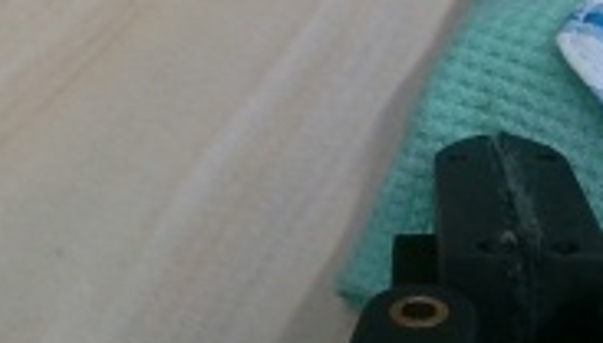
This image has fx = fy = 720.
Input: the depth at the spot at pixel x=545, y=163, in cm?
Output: 9.1cm
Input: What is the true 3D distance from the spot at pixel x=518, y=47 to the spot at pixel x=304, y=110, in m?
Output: 0.041m
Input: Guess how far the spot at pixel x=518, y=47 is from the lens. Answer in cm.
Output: 10.0cm
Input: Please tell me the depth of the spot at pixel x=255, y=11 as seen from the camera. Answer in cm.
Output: 13.3cm
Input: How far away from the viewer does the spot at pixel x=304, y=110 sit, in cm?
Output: 12.5cm
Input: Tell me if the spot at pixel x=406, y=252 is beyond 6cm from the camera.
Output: Yes
